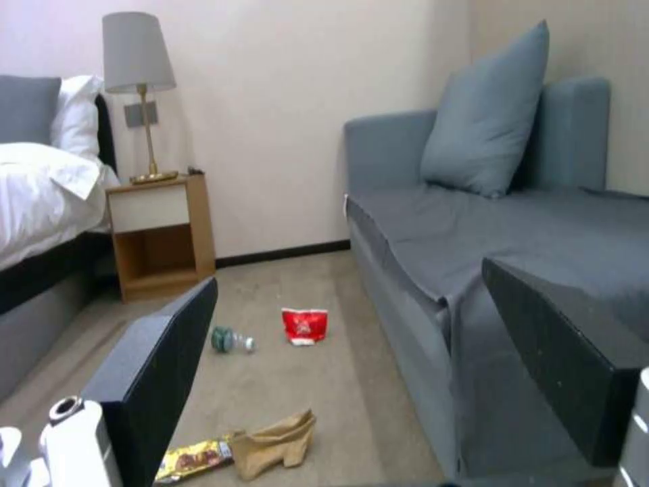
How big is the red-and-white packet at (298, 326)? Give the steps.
True size ~ 14.4 cm
Edge pixels: (284, 326), (326, 328)
Size in the image = sqrt((326 - 284)**2 + (328 - 326)**2) = 42 px
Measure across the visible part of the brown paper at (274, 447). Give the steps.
True size ~ 16.9 cm
Edge pixels: (235, 461), (312, 434)
Size in the image = sqrt((312 - 235)**2 + (461 - 434)**2) = 82 px
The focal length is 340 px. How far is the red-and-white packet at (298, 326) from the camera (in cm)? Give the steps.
Distance = focal length * true size / size in the image = 340 * 14.4 / 42 = 116.6 cm
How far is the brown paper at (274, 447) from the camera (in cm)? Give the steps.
Distance = focal length * true size / size in the image = 340 * 16.9 / 82 = 70.1 cm
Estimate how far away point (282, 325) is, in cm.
129.7
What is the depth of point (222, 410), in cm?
89.9
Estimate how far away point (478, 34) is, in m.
1.814
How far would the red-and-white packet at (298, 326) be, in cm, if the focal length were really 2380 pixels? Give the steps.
Distance = focal length * true size / size in the image = 2380 * 14.4 / 42 = 816.0 cm
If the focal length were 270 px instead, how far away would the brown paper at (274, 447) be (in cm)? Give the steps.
Distance = focal length * true size / size in the image = 270 * 16.9 / 82 = 55.6 cm
